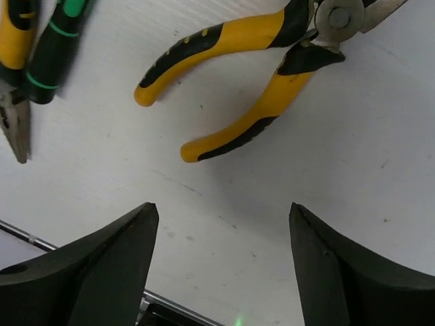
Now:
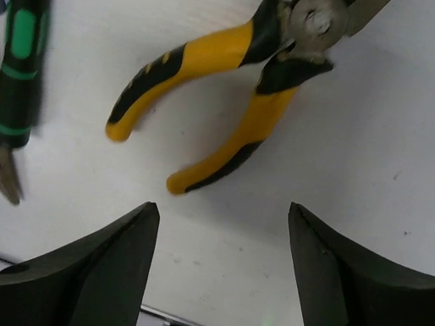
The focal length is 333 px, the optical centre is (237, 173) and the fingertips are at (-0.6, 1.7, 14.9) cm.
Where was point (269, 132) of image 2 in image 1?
[283, 109]
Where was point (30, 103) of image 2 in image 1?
[64, 63]
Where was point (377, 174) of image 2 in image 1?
[366, 161]
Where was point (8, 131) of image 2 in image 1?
[39, 84]
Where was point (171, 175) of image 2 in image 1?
[185, 144]
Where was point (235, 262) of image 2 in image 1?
[226, 240]
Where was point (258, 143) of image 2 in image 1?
[272, 119]
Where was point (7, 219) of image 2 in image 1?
[8, 179]
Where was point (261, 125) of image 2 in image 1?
[277, 102]
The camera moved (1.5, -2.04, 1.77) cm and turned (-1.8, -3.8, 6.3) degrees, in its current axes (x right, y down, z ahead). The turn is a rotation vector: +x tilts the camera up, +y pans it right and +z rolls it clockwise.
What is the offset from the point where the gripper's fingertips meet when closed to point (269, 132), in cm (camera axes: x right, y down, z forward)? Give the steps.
Match in image 1: (283, 109)
Lens distortion: small
With the camera's turn undone = (283, 109) rotated by (1.8, 3.8, -6.3) degrees = (298, 91)
Shift in y = 91 - 132 = -41 px
Pixels from centre = 91 - 173 = -82 px
Depth = (focal length * move down - pixels from centre * move ahead) / shift = (333 * (-2.04) - (-82) * 1.77) / (-41) = (-679.32 - (-145.14)) / (-41) = -534.18 / (-41) = 13.0 cm
Right of the camera = (x - centre x) * depth / focal length = (269 - 237) * 13.0 / 333 = 1.2 cm
Down from the camera = (y - centre y) * depth / focal length = (132 - 173) * 13.0 / 333 = -1.6 cm
Offset = (right, down, depth) - fingertips = (1.2, -1.6, 13.0) - (-0.6, 1.7, 14.9) = (1.8, -3.3, -1.9) cm
Would the fingertips close on that exact spot? no
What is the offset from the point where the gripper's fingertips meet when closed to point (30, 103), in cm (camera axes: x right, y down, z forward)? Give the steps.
Match in image 1: (64, 63)
Lens distortion: small
With the camera's turn undone = (64, 63) rotated by (1.8, 3.8, -6.3) degrees = (78, 73)
Shift in x = 78 - 30 = 48 px
Pixels from centre = 78 - 237 = -159 px
Depth = (focal length * move right - pixels from centre * move ahead) / shift = (333 * 1.5 - (-159) * 1.77) / 48 = (499.5 - (-281.43)) / 48 = 780.93 / 48 = 16.3 cm
Right of the camera ~ -10.3 cm
Down from the camera ~ -3.5 cm
Offset = (right, down, depth) - fingertips = (-10.3, -3.5, 16.3) - (-0.6, 1.7, 14.9) = (-9.7, -5.2, 1.4) cm
Would the fingertips close on that exact spot? no
